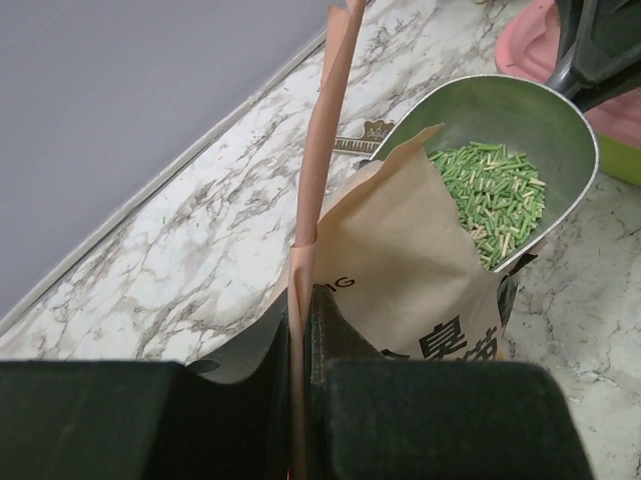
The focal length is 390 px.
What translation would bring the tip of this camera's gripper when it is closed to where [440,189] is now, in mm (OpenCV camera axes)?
(52, -40, 1)

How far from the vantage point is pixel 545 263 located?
341 millimetres

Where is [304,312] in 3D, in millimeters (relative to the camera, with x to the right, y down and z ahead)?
(-5, 19, 111)

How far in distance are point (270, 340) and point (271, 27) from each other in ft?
2.115

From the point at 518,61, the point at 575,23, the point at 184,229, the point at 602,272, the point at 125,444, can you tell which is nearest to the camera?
the point at 125,444

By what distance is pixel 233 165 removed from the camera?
0.562m

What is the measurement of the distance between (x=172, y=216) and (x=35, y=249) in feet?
0.695

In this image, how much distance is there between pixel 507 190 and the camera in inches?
7.16

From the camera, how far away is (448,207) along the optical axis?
0.149 m

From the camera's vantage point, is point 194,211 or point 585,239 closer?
point 585,239

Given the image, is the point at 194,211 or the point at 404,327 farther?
the point at 194,211

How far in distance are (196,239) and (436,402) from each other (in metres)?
0.510

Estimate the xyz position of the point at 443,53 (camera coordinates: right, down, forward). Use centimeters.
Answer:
(16.1, -26.0, 52.8)

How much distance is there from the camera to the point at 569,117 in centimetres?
16.8

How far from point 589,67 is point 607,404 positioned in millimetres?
239

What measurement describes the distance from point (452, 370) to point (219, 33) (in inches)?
25.49

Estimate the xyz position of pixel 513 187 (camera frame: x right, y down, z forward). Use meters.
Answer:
(0.088, -0.027, 0.182)

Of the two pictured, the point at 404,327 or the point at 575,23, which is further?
the point at 575,23

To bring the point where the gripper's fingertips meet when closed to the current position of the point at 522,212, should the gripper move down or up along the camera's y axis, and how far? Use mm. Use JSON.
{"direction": "up", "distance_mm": 33}

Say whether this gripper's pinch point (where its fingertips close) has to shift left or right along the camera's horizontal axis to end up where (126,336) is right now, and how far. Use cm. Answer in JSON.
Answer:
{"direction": "left", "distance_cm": 23.0}

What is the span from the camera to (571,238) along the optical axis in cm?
34.4

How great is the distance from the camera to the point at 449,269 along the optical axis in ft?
0.481

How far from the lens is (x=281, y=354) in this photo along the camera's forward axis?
0.084 m

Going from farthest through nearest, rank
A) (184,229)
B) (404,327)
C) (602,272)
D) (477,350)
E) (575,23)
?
(184,229) → (602,272) → (575,23) → (477,350) → (404,327)

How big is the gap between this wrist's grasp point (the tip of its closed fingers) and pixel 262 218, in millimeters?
349

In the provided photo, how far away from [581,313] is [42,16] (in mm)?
623

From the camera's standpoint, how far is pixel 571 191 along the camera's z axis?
167 mm
